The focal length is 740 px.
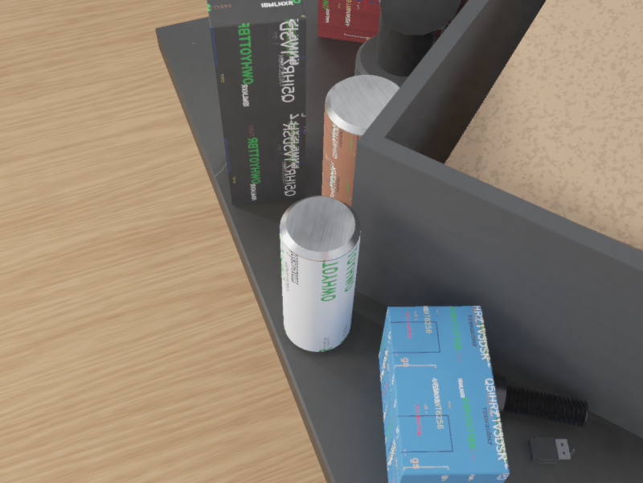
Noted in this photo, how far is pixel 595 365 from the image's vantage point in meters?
0.506

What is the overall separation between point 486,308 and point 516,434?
0.096 m

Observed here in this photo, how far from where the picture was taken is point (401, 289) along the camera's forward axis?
56.9 centimetres

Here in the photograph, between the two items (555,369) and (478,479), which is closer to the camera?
(478,479)

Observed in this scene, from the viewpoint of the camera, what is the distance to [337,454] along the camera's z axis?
526mm

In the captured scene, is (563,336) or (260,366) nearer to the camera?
(563,336)

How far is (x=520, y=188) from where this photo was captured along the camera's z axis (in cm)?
49.9

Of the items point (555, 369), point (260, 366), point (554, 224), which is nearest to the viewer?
point (554, 224)

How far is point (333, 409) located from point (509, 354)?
0.138 metres

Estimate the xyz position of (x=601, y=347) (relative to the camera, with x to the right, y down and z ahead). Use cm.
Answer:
(18.6, 7.0, 48.8)

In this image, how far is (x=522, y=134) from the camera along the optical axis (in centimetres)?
51.4

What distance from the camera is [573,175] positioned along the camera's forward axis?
0.489 m

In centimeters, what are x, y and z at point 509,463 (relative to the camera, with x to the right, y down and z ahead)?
(13.4, 15.8, 52.5)

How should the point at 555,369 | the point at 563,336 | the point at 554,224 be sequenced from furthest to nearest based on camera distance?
the point at 555,369 → the point at 563,336 → the point at 554,224

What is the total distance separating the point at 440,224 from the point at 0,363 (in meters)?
1.131

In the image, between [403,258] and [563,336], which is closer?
[563,336]

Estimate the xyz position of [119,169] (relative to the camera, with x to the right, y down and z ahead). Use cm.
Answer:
(-45.1, -16.0, 164.2)

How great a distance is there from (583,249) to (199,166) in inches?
51.36

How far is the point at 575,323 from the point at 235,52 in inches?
11.66

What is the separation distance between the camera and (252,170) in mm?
622

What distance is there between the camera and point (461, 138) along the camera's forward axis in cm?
53.1

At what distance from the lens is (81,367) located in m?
1.361

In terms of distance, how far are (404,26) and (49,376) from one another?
39.66 inches
